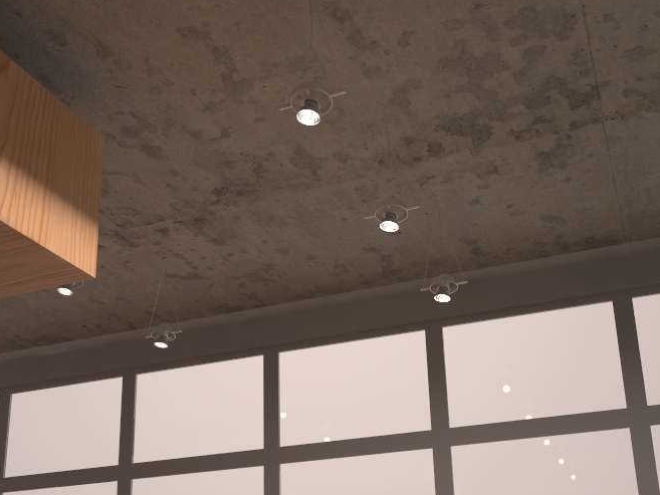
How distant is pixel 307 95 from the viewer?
285cm

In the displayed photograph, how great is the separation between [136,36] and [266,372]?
2.60 meters

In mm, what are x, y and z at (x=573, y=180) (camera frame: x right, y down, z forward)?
(1124, -305, 4213)

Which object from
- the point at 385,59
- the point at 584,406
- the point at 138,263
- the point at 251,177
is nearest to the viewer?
the point at 385,59

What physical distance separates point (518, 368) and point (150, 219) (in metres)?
2.10

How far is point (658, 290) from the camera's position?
4.66 metres

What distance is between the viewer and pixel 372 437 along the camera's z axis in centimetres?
491

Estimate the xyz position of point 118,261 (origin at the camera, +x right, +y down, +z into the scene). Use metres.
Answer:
(-1.16, 0.08, 4.87)

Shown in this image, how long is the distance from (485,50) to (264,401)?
268cm

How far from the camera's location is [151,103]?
356 centimetres

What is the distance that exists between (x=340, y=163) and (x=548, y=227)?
1.28m

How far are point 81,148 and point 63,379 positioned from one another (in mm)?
3047

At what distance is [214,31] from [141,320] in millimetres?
2886

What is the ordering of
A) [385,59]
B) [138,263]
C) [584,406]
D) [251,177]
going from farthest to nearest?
1. [138,263]
2. [584,406]
3. [251,177]
4. [385,59]

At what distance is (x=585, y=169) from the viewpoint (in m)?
4.12

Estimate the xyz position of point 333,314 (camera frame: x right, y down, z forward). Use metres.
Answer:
(0.02, 0.40, 5.27)

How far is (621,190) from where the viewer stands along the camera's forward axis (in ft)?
14.1

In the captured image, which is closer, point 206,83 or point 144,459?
point 206,83

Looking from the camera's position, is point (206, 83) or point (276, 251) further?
point (276, 251)

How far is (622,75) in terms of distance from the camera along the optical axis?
3.51 m

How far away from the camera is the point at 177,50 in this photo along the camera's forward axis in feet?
10.8

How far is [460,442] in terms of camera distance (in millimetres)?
4713

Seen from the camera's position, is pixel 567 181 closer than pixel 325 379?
Yes
